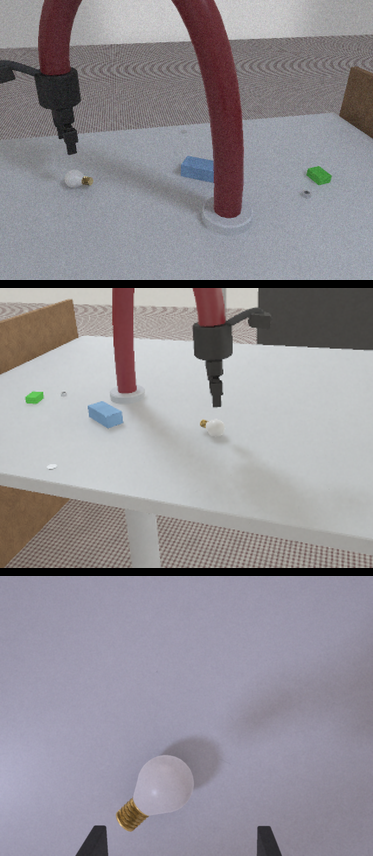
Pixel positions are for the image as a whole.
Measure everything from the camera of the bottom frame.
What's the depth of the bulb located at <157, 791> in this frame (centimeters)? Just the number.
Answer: 20.2
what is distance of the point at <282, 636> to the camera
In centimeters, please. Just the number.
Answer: 22.1
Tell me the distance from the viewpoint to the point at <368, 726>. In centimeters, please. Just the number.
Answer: 22.8
